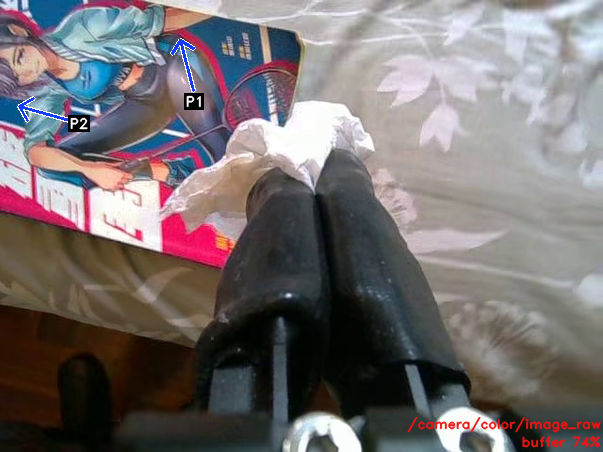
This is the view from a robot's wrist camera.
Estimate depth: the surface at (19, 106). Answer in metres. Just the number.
0.223
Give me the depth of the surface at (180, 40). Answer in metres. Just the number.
0.226
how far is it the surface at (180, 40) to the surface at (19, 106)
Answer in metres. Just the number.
0.103
